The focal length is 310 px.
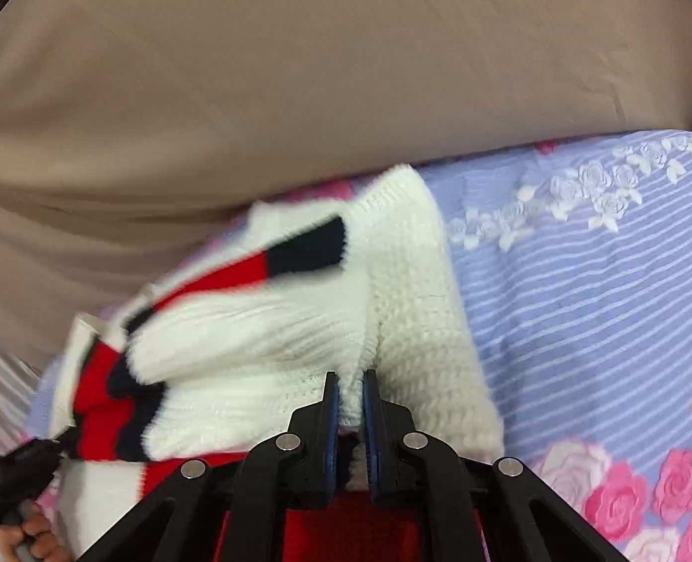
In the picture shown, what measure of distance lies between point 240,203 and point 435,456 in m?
0.312

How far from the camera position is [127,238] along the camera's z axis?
34.9 cm

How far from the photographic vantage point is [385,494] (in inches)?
2.38

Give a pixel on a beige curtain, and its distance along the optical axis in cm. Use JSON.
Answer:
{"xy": [301, 97], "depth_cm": 19.5}

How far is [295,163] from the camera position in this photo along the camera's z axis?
25.1 cm

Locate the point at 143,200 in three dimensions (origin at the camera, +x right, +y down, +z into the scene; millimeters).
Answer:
(-218, -91, 273)

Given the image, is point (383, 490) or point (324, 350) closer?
point (383, 490)

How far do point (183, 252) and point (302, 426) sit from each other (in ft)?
1.267

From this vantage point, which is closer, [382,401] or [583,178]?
[382,401]

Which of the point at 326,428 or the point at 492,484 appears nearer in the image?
the point at 492,484

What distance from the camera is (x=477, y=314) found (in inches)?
6.01

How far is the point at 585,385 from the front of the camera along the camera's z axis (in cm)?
10.4

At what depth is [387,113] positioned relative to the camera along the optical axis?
8.16 inches

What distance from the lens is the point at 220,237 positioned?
359 mm

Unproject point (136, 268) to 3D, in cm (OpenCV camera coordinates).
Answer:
(-32.7, -2.6, 40.3)

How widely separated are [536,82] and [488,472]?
249 mm

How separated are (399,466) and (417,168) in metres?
0.251

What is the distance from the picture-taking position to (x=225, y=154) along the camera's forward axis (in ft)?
0.766
